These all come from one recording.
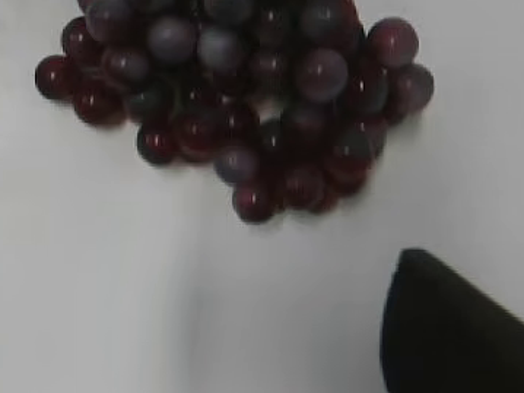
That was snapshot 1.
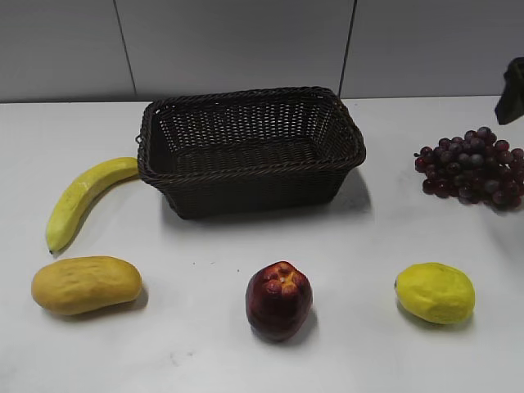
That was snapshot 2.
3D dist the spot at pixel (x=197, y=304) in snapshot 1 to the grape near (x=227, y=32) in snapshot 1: 10.3 cm
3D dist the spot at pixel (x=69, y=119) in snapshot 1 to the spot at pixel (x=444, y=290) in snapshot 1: 19.4 cm
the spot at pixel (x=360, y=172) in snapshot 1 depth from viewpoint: 25.6 cm
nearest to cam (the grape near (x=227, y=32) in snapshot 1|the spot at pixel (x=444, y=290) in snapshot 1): the spot at pixel (x=444, y=290) in snapshot 1
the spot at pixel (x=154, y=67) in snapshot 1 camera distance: 25.5 cm
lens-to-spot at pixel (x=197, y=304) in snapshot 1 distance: 27.2 cm
